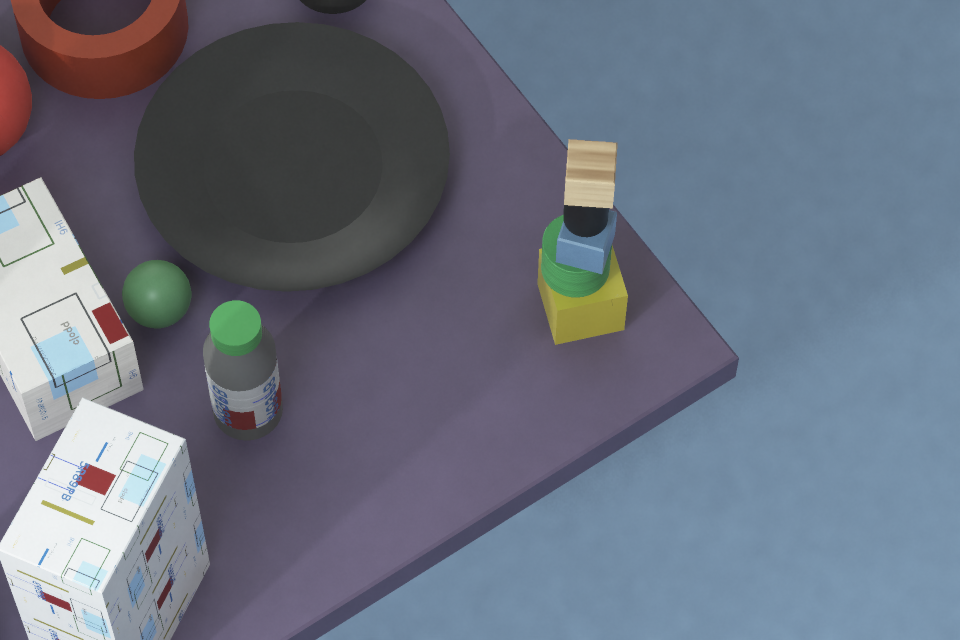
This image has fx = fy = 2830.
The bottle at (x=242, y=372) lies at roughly 1.66 meters from the camera.
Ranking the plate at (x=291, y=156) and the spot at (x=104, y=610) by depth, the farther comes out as the plate at (x=291, y=156).
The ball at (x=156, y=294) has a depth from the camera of 1.74 meters.
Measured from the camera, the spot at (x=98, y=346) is 1.69 meters away.
